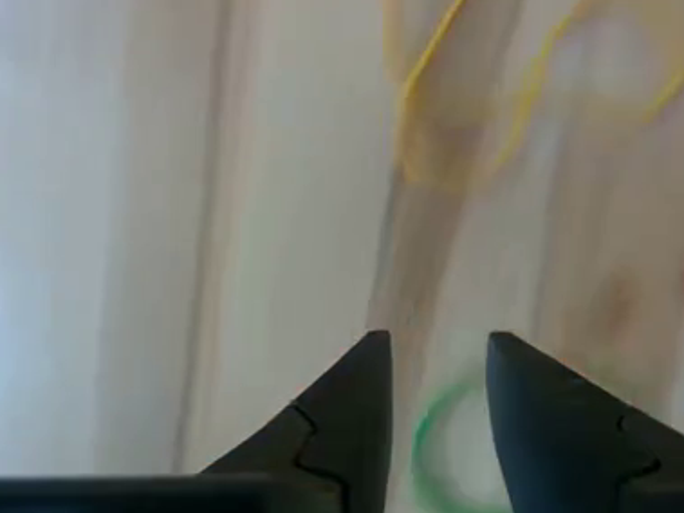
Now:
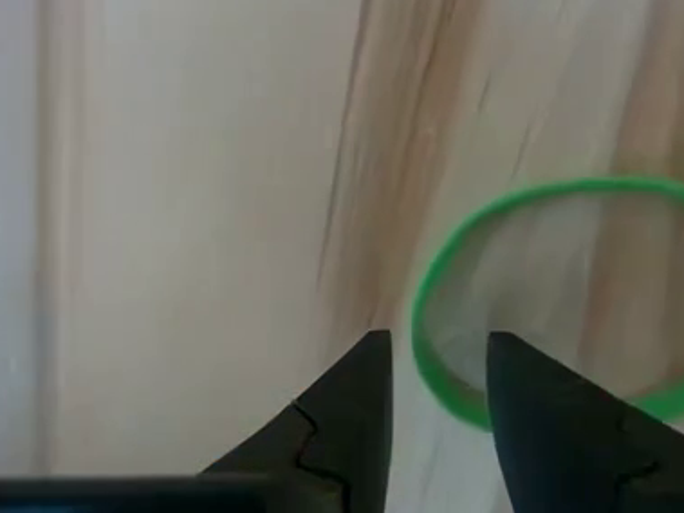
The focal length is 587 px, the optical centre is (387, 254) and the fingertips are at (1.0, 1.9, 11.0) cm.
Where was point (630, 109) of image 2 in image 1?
[533, 330]
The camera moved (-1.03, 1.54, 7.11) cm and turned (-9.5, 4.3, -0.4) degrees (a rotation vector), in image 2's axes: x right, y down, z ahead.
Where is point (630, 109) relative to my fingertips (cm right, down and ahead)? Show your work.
In image 1: (533, 330)
Lens distortion: small
Corrected for the turn = (533, 330) rotated by (9.5, -4.3, 0.4) degrees = (486, 233)
Shift in x = 486 - 630 = -144 px
Pixels from centre = 486 - 387 = 99 px
Depth = (focal length * move right - pixels from centre * move ahead) / shift = (587 * (-1.03) - 99 * 7.11) / (-144) = (-604.61 - 703.89) / (-144) = -1308.5 / (-144) = 9.1 cm
Right of the camera = (x - centre x) * depth / focal length = (630 - 387) * 9.1 / 587 = 3.8 cm
Down from the camera = (y - centre y) * depth / focal length = (109 - 254) * 9.1 / 587 = -2.2 cm
From the fingertips = (right, down, depth) - fingertips = (3.8, -2.2, 9.1) - (1.0, 1.9, 11.0) = (2.8, -4.1, -1.9) cm
Between the fingers? no
